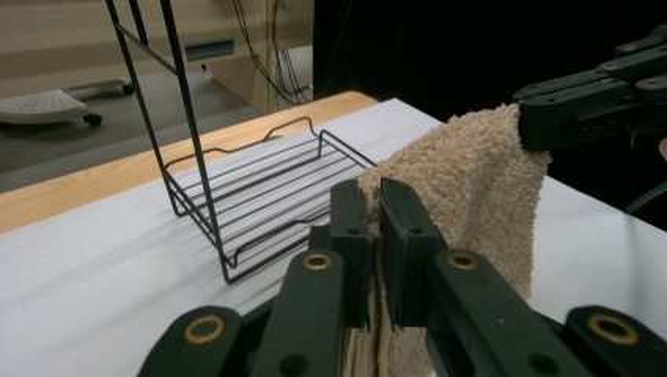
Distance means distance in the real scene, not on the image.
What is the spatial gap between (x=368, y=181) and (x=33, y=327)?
0.986 ft

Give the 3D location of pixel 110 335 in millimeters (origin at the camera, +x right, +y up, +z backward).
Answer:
(-170, -112, -258)

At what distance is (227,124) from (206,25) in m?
0.468

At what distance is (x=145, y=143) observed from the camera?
1492 mm

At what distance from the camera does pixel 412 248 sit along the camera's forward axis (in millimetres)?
76

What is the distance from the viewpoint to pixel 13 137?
1.437 meters

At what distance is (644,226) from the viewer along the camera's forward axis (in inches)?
16.54

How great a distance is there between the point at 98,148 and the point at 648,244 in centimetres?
173.7

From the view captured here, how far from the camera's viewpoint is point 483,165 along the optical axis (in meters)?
0.128

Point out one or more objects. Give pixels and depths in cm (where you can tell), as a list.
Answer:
- towel (472, 181): 12.2 cm
- wire rack (260, 195)

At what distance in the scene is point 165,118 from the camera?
5.488 ft

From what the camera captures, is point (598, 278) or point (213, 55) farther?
point (213, 55)

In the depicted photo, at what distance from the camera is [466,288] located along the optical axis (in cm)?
6.2

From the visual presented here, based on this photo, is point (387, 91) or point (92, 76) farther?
point (387, 91)

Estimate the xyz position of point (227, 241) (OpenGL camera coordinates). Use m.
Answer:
(-0.106, -0.052, -0.340)

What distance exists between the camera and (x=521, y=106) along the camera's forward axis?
142mm

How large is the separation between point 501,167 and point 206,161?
0.411 metres

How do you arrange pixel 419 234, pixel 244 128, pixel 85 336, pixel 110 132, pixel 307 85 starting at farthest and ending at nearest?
pixel 307 85 → pixel 110 132 → pixel 244 128 → pixel 85 336 → pixel 419 234
